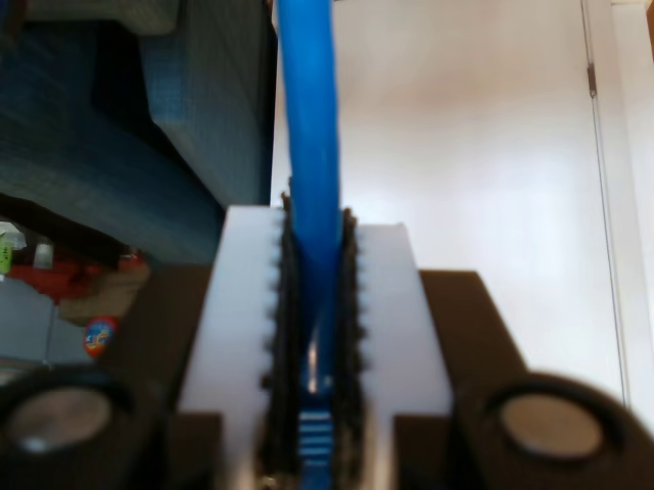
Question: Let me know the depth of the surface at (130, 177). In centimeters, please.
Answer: roughly 113.3 centimeters

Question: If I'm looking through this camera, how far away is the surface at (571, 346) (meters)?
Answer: roughly 1.470 meters

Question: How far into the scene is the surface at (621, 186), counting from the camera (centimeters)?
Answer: roughly 154.4 centimeters

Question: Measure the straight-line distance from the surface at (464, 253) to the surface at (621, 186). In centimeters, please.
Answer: roughly 41.3 centimeters

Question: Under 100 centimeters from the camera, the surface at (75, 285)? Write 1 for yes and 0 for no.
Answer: 0

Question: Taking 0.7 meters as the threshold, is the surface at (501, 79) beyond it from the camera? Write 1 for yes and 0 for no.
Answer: 1

